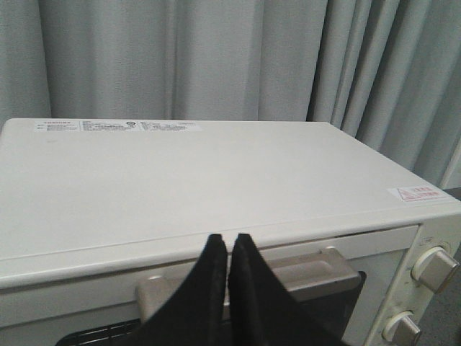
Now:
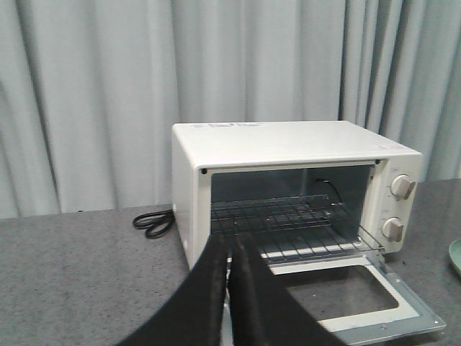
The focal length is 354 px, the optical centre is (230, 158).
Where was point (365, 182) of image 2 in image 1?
hidden
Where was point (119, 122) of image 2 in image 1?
out of view
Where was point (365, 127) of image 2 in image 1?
[339, 125]
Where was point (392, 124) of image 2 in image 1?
[375, 123]
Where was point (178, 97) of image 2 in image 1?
[38, 62]
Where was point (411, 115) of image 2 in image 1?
[398, 112]
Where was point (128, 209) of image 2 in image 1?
out of view
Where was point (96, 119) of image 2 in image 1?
out of view
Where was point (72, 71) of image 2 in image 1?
out of view
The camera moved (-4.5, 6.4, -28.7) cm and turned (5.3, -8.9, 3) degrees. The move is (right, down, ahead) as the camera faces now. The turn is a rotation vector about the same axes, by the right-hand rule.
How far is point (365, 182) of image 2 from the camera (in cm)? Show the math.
Same point in image 1: hidden, so can't triangulate
Depth ~ 57.6 cm
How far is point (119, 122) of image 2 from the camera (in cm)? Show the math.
Same point in image 1: out of view, so can't triangulate
Depth ~ 69.2 cm
